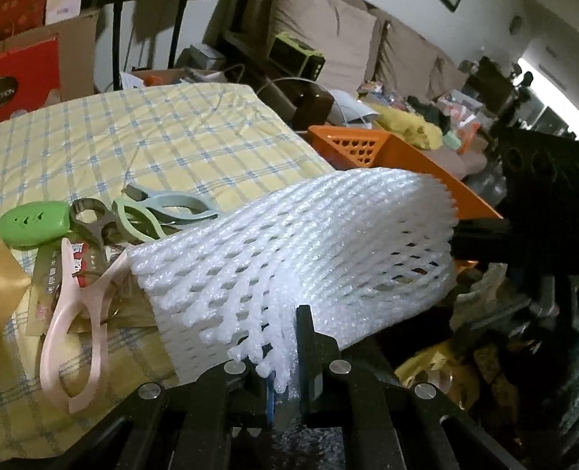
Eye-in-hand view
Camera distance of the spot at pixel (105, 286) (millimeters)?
140 millimeters
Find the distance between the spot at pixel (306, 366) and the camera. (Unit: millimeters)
81 millimeters
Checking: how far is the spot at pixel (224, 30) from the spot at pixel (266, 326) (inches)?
46.9 inches
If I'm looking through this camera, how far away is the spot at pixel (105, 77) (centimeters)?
75.7 centimeters
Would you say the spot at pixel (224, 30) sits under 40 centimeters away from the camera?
no
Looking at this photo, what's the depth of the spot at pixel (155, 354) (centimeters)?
14.3 centimeters
